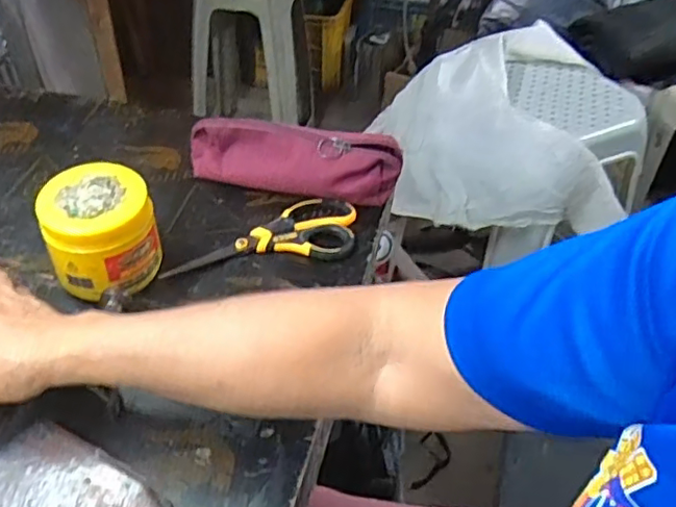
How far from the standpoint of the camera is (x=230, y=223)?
0.634 m

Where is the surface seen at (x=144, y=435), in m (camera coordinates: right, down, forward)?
(-0.145, 0.136, 0.462)

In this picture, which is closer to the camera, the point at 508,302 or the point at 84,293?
the point at 508,302

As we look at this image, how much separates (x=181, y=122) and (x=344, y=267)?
31.1 cm

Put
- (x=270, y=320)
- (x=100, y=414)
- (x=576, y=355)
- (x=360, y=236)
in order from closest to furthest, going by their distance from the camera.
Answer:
(x=576, y=355), (x=270, y=320), (x=100, y=414), (x=360, y=236)

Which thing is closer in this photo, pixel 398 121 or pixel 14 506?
pixel 14 506

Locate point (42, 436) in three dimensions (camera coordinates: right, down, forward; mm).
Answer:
(-213, 131, 438)

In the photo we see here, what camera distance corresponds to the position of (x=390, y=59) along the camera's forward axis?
2118 mm

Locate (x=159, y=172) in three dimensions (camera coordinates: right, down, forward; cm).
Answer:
(-20.5, -9.3, 69.8)

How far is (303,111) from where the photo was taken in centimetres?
207.6

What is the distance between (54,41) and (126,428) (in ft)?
5.325

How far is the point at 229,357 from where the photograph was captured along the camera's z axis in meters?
0.395

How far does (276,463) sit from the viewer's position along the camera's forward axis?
451mm

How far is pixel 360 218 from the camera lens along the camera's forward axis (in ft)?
2.101

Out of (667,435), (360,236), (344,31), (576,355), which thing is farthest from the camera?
(344,31)

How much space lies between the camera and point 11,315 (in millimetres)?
422

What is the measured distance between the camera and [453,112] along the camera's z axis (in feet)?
3.525

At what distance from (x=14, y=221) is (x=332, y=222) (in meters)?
0.332

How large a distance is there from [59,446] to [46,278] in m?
0.195

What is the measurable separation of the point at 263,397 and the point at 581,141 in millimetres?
783

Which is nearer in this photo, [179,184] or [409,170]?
[179,184]

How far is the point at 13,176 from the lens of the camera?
0.691 m

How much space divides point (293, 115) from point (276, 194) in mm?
1468
